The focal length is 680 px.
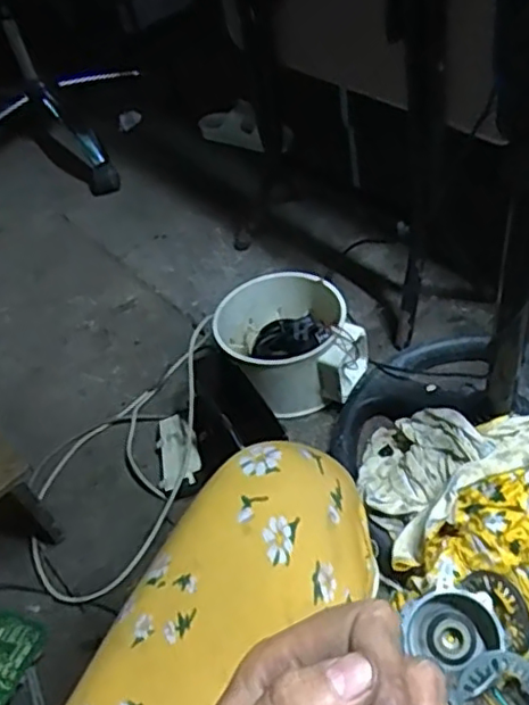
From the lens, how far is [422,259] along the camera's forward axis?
3.508ft

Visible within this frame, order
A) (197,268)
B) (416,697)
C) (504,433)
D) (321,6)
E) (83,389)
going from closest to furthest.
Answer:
(416,697) → (504,433) → (321,6) → (83,389) → (197,268)

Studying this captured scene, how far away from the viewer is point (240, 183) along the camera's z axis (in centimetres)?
152.9

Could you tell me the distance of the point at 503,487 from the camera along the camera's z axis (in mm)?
769

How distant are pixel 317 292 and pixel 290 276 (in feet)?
0.172

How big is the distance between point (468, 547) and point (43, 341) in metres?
0.794

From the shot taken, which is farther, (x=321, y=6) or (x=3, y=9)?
(x=3, y=9)

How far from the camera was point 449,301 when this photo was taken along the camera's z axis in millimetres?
1143

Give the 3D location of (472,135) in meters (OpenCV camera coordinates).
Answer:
(0.269, -0.280, 0.868)

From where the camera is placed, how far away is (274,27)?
3.490 feet

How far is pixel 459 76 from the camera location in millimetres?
828

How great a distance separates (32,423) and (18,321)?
24.6 centimetres

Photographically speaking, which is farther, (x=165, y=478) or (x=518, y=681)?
(x=165, y=478)

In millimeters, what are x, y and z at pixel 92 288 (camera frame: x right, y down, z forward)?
(-315, -118, 1272)

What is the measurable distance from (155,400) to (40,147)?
882 mm

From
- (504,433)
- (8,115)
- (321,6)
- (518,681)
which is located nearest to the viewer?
(518,681)

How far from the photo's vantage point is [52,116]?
1.650m

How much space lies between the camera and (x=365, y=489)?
85.1cm

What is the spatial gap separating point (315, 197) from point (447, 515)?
761mm

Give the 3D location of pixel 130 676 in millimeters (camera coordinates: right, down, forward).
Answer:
(-80, 194, 416)

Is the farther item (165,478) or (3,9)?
(3,9)

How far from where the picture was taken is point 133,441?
1027mm

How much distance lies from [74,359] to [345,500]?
821 millimetres
